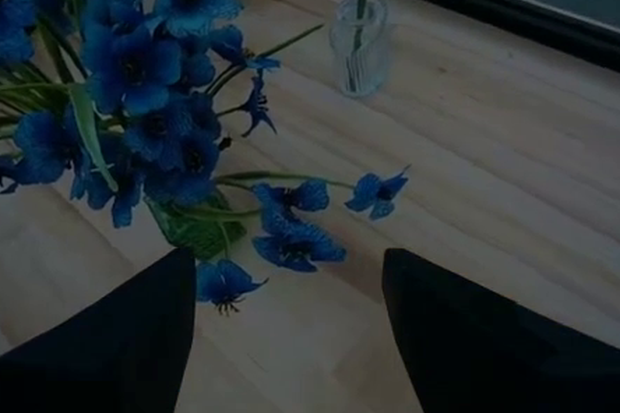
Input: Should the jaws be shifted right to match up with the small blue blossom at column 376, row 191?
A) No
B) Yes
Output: B
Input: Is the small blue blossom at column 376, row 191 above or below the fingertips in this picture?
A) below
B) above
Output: B
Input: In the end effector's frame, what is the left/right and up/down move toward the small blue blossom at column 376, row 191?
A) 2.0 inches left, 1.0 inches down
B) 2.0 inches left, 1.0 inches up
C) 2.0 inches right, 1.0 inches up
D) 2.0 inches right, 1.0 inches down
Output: D
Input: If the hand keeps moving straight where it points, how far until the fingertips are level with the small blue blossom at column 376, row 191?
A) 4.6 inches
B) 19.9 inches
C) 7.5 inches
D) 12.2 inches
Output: A
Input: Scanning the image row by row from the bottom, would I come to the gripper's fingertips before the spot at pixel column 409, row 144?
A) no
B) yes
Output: B
